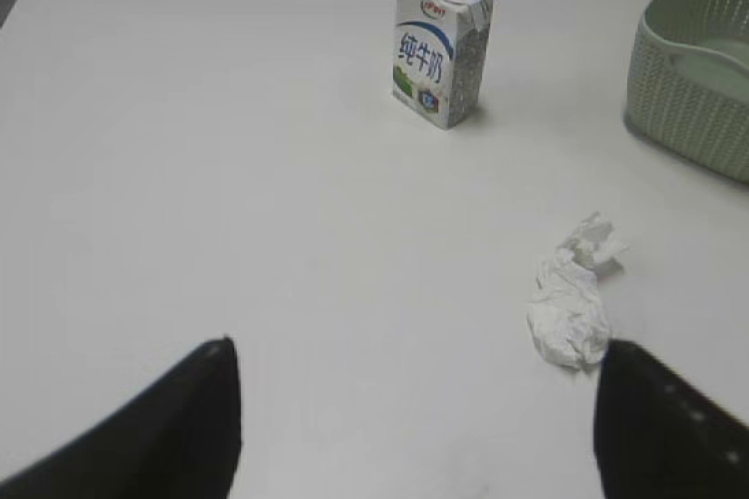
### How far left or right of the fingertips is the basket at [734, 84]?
Right by 21.2 cm

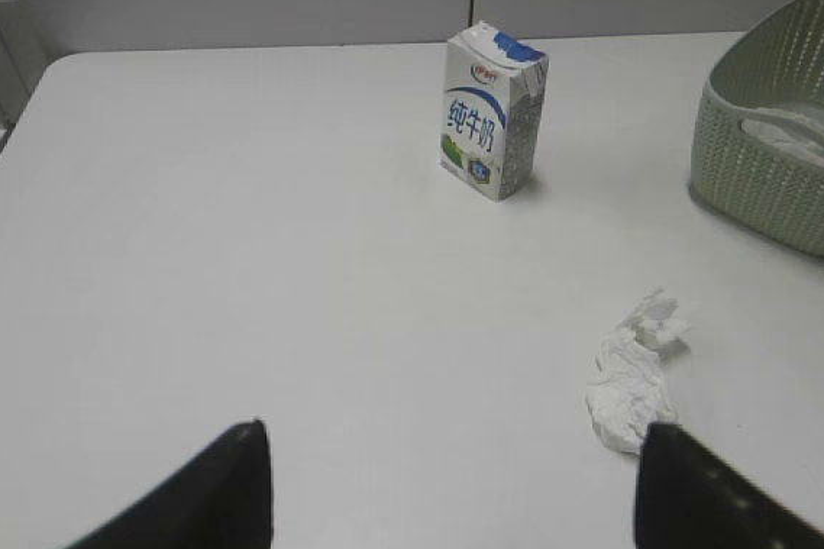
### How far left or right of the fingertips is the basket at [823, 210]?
Right by 23.7 cm

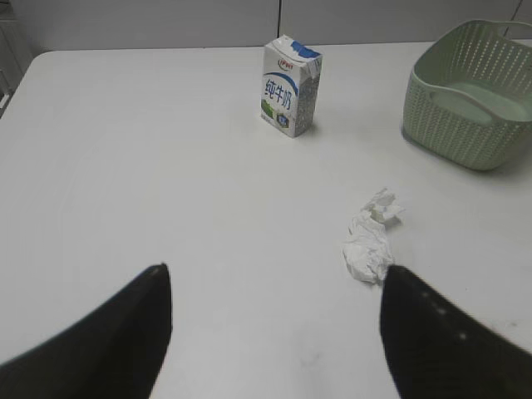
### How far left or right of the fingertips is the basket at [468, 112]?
Right by 21.3 cm

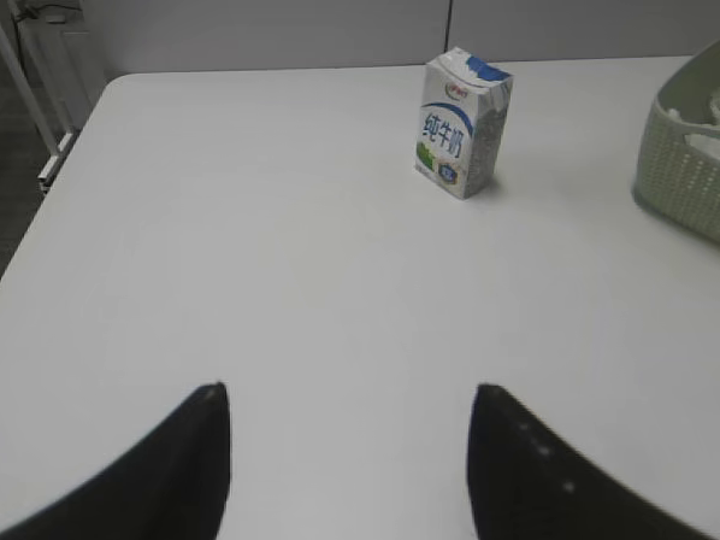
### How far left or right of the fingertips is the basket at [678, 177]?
Right by 25.2 cm

